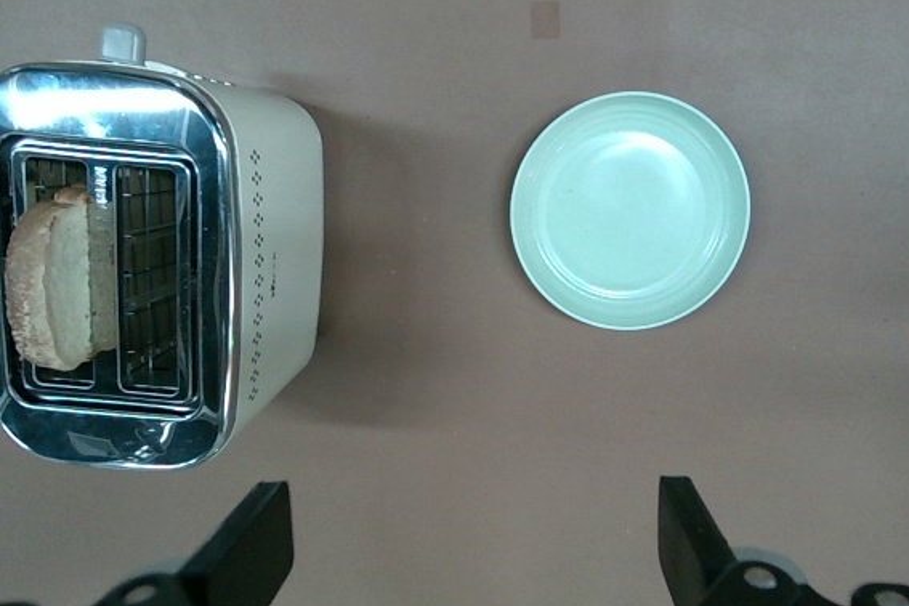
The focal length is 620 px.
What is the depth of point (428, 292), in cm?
55.3
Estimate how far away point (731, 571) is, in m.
0.109
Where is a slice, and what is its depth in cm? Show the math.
Position in the image: (61, 315)
Opposite edges: (54, 199), (65, 370)
Apparent size = sqrt((65 - 54)^2 + (370 - 199)^2) = 171 px
True size ≈ 9.6 cm
Depth = focal length * true size / apparent size = 620 * 9.6 / 171 = 34.8 cm
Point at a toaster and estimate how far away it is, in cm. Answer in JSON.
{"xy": [201, 170], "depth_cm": 35.5}
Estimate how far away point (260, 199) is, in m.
0.394
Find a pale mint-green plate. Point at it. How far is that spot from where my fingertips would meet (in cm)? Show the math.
Where the fingertips would meet: pixel (479, 493), depth ≈ 16.4 cm
Pale mint-green plate: pixel (632, 204), depth ≈ 53.0 cm
Forward = object depth - fingertip depth = 53.0 - 16.4 = 36.6 cm
Right of the fingertips ≈ 10.8 cm
Down from the fingertips ≈ -10.8 cm
Straight-line distance = sqrt(forward^2 + right^2 + down^2) = sqrt(36.6^2 + 10.8^2 + (-10.8)^2) = 39.7 cm
